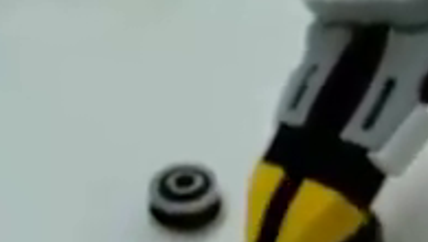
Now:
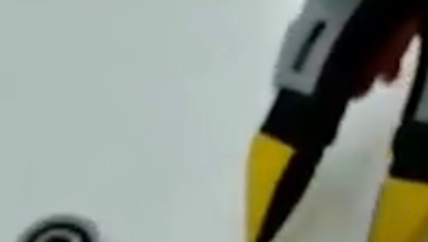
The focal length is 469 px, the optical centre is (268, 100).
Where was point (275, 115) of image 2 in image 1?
moved
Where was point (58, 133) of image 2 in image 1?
[176, 118]
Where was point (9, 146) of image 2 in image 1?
[137, 125]
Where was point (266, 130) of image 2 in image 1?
moved
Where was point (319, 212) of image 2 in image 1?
hidden
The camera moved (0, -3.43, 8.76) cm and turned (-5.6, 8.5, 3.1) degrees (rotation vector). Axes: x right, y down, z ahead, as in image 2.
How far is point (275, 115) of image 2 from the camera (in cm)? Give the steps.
In image 1: it moved, so can't triangulate
Estimated depth ≈ 19.4 cm
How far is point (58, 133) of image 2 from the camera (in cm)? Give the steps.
In image 1: (176, 118)
Lens distortion: too large to triangulate
Estimated depth ≈ 25.3 cm
